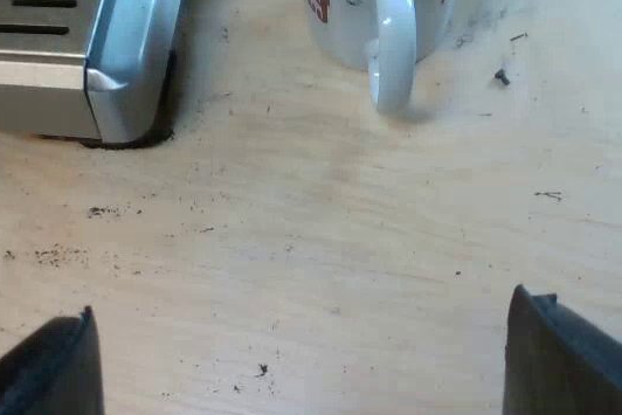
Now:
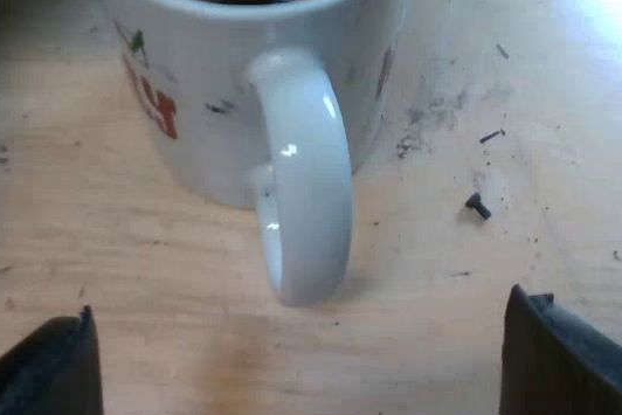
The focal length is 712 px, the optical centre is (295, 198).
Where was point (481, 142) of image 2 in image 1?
[511, 40]
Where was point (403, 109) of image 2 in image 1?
[464, 17]
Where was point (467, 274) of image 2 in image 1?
[489, 115]
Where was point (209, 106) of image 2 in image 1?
[348, 1]
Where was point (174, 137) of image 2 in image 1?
[326, 21]
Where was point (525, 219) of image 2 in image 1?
[531, 86]
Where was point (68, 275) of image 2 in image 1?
[261, 100]
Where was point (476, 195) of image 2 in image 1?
[501, 70]
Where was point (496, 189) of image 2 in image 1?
[515, 69]
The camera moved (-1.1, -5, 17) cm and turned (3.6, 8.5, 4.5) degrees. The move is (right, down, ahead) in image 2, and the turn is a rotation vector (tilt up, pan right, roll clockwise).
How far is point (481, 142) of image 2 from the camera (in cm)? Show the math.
In image 1: (511, 40)
Lens distortion: small
Without the rotation = (511, 40) rotated by (-3.6, -8.5, -4.5) degrees = (387, 79)
Disparity in x = 387 - 481 = -94 px
Pixels from centre = 387 - 295 = 92 px
Depth = (focal length * move right - pixels from centre * move ahead) / disparity = (712 * (-1.1) - 92 * 17) / (-94) = (-783.2 - 1564) / (-94) = -2347.2 / (-94) = 25.0 cm
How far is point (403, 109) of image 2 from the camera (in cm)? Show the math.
In image 1: (464, 17)
Lens distortion: small
Without the rotation = (464, 17) rotated by (-3.6, -8.5, -4.5) degrees = (342, 59)
Disparity in x = 342 - 403 = -61 px
Pixels from centre = 342 - 295 = 47 px
Depth = (focal length * move right - pixels from centre * move ahead) / disparity = (712 * (-1.1) - 47 * 17) / (-61) = (-783.2 - 799) / (-61) = -1582.2 / (-61) = 25.9 cm
